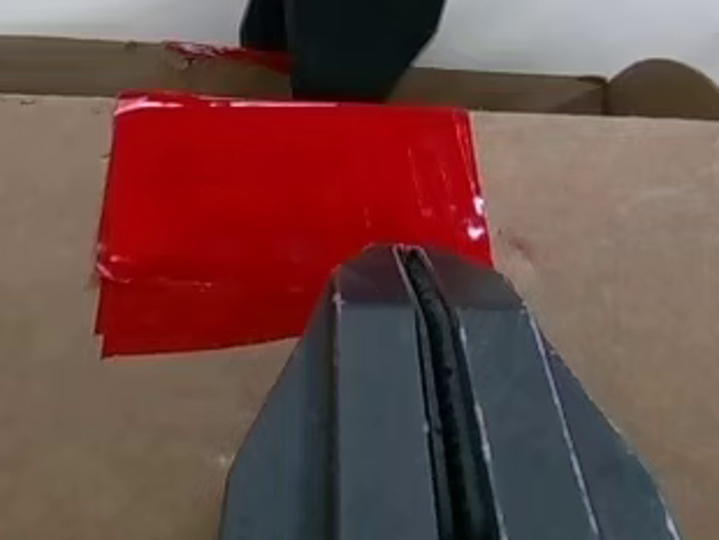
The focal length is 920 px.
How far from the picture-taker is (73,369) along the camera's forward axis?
9.5cm

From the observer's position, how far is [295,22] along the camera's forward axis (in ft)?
0.494

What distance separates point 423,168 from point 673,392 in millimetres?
40

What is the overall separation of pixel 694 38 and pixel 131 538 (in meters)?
0.210

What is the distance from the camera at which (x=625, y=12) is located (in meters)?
0.242

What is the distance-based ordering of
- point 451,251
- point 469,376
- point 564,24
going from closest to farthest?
point 469,376
point 451,251
point 564,24

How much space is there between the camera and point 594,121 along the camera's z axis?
0.128 meters

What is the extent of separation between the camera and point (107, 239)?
10.4cm

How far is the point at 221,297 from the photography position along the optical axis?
4.01 inches

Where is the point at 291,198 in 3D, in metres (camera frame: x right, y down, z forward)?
(-0.009, -0.009, 0.110)

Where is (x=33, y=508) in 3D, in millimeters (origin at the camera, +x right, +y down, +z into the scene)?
(-30, 22, 85)

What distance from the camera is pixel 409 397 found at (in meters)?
0.069

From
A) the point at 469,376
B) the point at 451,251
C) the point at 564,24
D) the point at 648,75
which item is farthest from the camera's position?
the point at 564,24

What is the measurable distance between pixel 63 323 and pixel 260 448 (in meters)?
0.033

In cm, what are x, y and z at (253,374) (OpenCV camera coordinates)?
(-1.1, 1.1, 9.7)

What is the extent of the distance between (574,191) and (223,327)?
50 millimetres

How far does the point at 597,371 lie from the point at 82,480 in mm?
57

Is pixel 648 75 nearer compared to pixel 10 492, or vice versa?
pixel 10 492

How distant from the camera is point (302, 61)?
0.504 ft

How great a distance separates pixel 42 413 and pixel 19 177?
33mm

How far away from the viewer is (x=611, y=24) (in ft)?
0.783

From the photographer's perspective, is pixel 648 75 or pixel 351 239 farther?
pixel 648 75
